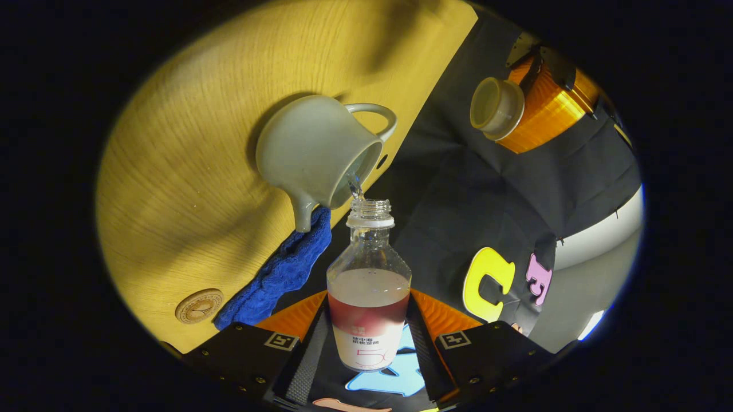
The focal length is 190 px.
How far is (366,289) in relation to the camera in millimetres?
99

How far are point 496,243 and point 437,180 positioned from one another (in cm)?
35.9

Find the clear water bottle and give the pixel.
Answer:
(368,286)

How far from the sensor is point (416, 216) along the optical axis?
553 mm

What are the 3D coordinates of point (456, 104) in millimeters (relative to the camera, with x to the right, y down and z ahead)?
(327, -447, 514)

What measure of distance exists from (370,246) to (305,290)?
1.239 ft

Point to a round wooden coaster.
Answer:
(198, 305)

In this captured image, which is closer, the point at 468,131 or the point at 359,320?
the point at 359,320

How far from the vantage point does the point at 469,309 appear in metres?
0.410

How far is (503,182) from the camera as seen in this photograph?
0.743 m

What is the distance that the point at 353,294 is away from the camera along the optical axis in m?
0.099

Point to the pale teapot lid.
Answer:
(495, 109)

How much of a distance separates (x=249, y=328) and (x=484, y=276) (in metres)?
0.638

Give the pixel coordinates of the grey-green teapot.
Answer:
(309, 154)

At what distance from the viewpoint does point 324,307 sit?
0.111 meters

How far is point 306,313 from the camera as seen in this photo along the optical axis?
96 mm

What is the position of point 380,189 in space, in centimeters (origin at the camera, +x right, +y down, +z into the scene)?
(4.0, -8.1, 60.2)

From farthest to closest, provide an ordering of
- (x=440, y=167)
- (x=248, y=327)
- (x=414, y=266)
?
(x=440, y=167) → (x=414, y=266) → (x=248, y=327)

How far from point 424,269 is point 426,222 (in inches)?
6.48

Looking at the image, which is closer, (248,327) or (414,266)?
(248,327)

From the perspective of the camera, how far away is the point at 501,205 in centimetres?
65.5

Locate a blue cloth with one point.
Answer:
(281, 274)
